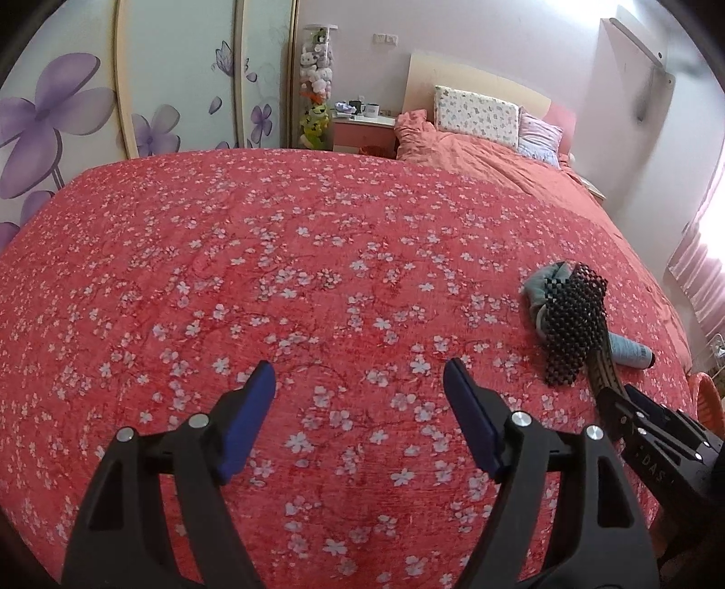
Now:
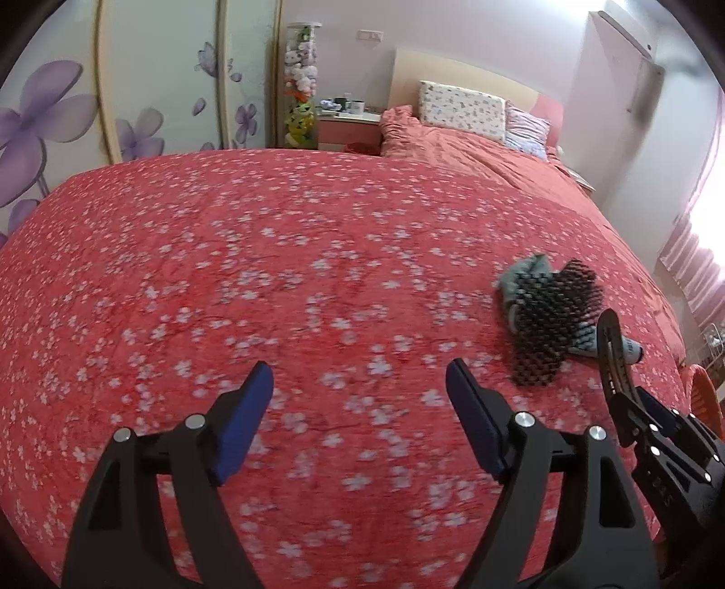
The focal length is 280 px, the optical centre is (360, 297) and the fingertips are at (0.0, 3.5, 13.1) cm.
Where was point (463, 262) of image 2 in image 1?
[491, 267]
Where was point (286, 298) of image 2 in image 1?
[326, 298]
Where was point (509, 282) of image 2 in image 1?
[535, 287]
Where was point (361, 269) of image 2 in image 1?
[397, 272]
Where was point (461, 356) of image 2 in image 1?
[493, 357]
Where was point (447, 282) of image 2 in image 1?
[477, 287]
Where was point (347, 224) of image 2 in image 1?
[381, 227]
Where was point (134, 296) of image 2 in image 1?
[163, 291]
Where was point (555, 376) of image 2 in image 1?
[578, 377]
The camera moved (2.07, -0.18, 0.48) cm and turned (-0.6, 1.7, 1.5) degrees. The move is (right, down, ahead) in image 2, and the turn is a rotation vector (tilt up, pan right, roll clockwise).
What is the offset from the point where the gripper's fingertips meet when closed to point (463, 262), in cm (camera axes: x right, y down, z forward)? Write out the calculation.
In image 1: (491, 267)
Lens distortion: too large to triangulate
Depth by eye ≈ 22.8 cm
Right of the camera ≈ 8.9 cm
Down from the camera ≈ -3.0 cm
From the fingertips = (right, down, depth) - fingertips = (8.9, -3.0, 22.8) - (0.0, 3.5, 13.1) = (8.9, -6.5, 9.7) cm
Between the fingers? no
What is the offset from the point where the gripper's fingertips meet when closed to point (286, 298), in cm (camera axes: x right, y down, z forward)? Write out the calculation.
In image 1: (326, 298)
Lens distortion: small
With the camera's turn undone = (326, 298) rotated by (0.6, -1.7, -1.5) degrees = (318, 296)
Shift in x = 318 - 286 = 32 px
Pixels from centre = 318 - 360 = -42 px
Depth = (focal length × move right - pixels from centre × move ahead) / shift = (280 × 2.07 - (-42) × 0.48) / 32 = (579.6 - (-20.16)) / 32 = 599.76 / 32 = 18.7 cm
Right of the camera = (x - centre x) × depth / focal length = (286 - 360) × 18.7 / 280 = -4.9 cm
Down from the camera = (y - centre y) × depth / focal length = (298 - 297) × 18.7 / 280 = 0.1 cm
From the fingertips = (right, down, depth) - fingertips = (-4.9, 0.1, 18.7) - (0.0, 3.5, 13.1) = (-4.9, -3.4, 5.6) cm
Between the fingers? no
